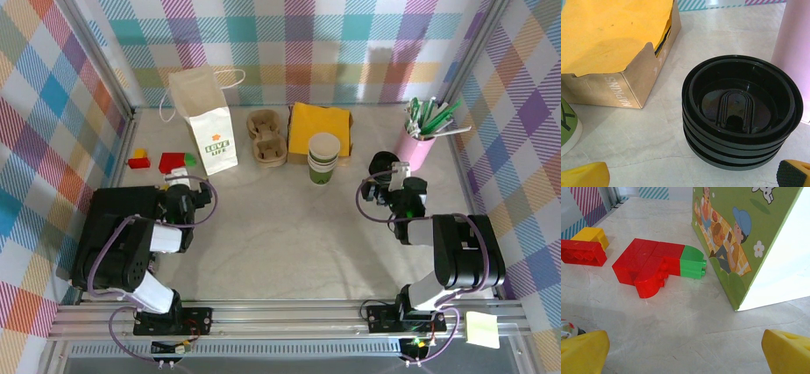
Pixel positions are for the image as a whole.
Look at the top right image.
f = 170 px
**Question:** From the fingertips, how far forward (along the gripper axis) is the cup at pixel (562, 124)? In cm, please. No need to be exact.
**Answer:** About 8 centimetres

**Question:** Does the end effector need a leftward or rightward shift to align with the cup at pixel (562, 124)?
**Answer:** Left

